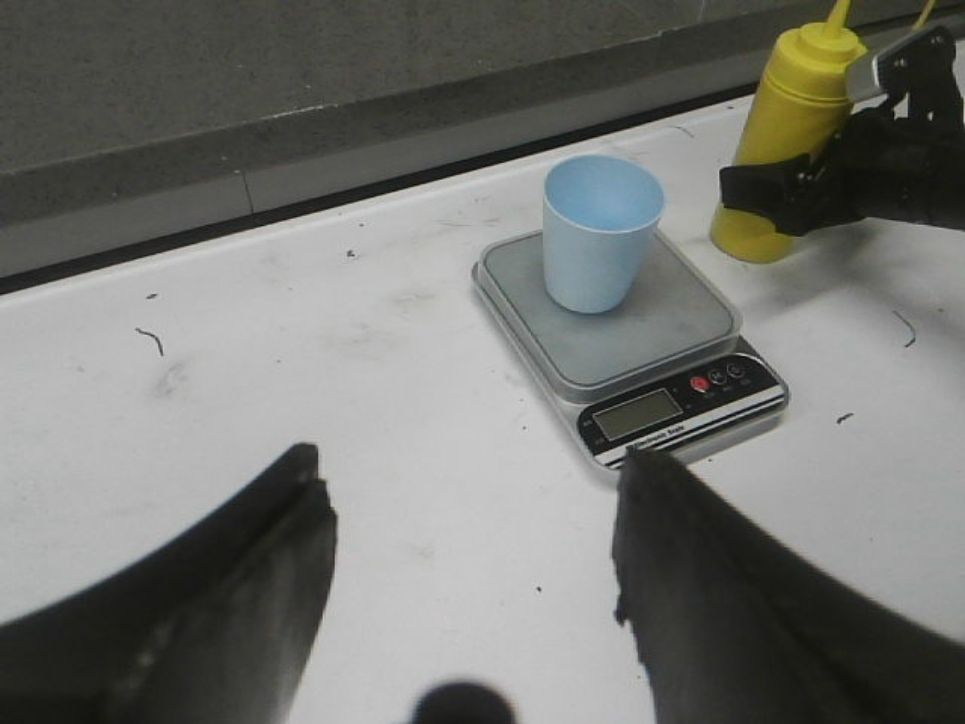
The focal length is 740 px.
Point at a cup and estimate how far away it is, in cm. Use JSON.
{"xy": [600, 199], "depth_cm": 48.1}
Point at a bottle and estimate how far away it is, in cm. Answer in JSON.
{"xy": [799, 109], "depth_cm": 49.2}
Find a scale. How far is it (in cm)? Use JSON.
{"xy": [661, 373], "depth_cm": 47.7}
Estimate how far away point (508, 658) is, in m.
0.38
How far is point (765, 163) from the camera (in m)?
0.53
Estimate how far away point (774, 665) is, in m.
0.07
